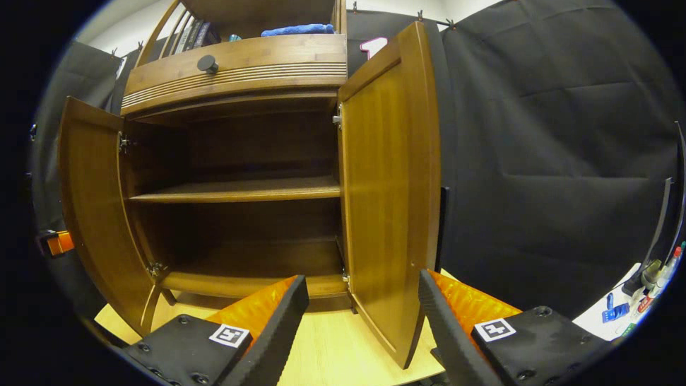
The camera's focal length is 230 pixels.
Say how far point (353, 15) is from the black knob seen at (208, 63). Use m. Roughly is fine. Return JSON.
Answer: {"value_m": 1.07}
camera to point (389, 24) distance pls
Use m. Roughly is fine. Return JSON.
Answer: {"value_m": 0.93}
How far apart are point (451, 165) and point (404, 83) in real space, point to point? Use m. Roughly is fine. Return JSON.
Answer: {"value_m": 1.05}
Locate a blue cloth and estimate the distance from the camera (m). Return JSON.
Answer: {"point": [299, 30], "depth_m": 0.40}
